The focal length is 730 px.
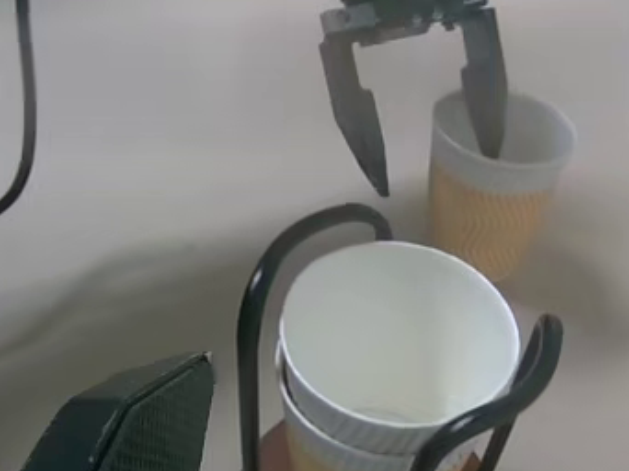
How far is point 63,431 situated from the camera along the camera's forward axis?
74 millimetres

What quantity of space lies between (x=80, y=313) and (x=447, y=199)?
188 mm

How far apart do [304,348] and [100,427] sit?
0.492 feet

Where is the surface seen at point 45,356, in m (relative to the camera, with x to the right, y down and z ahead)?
(-0.123, 0.056, 0.343)

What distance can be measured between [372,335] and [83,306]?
187 millimetres

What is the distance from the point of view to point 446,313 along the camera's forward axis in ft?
0.76

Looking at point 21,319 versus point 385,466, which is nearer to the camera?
point 385,466

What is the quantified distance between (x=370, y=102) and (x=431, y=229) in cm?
8.8

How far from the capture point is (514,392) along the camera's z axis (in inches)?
7.05

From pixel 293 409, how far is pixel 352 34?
0.18m

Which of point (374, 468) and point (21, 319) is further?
point (21, 319)

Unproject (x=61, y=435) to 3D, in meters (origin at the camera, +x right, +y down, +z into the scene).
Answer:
(-0.025, 0.020, 0.073)

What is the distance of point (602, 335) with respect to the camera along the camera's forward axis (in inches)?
14.20

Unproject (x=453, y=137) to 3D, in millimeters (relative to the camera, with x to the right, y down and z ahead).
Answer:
(72, -50, 373)

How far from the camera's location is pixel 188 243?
1.322 feet

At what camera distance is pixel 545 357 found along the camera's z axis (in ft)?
0.61

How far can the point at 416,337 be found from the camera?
233mm

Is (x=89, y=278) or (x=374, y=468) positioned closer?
(x=374, y=468)

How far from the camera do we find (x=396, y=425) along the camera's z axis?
7.40 inches

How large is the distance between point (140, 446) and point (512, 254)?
325 millimetres

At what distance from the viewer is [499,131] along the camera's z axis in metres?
0.36
